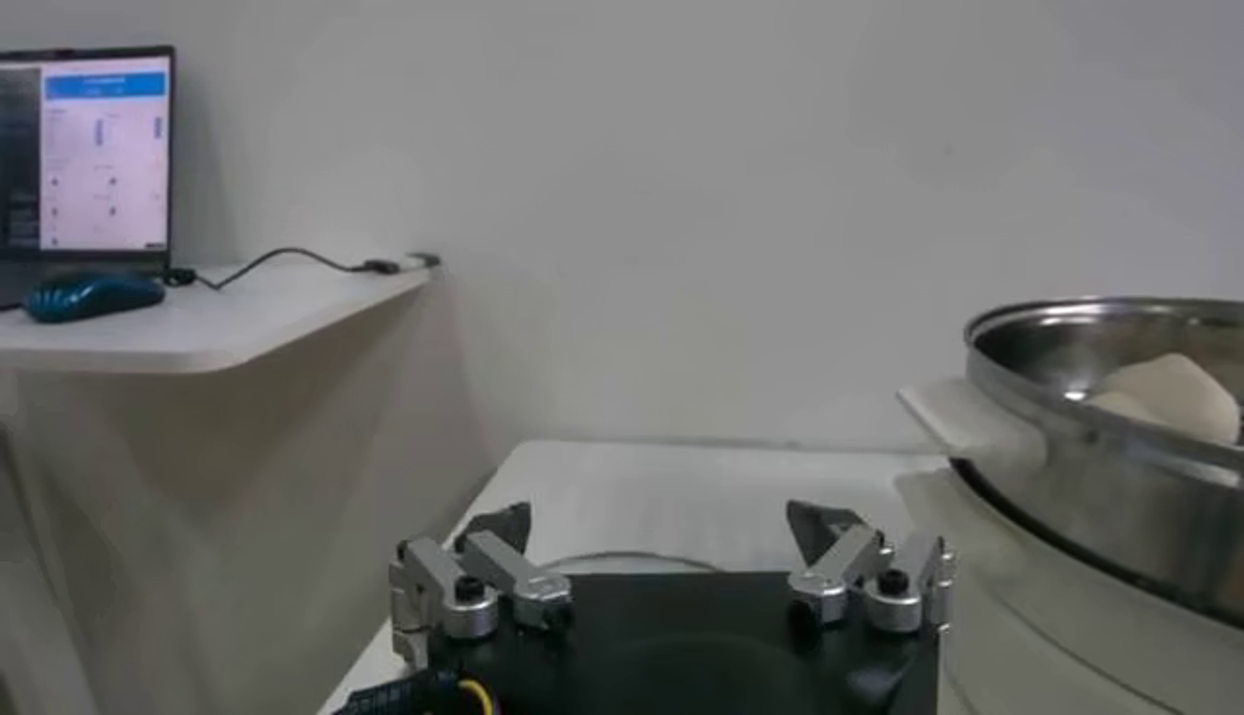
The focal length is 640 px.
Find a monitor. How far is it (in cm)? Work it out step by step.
Location: (84, 98)
Opposite edges: (87, 51), (87, 259)
Size in pixels = 259 − 51 = 208 px
Physical size ≈ 24.5 cm
Distance from the camera = focal length × physical size ÷ size in pixels = 640 × 24.5 ÷ 208 = 75.4 cm
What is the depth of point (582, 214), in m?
0.71
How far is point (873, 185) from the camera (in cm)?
64.5
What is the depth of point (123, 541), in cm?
94.8
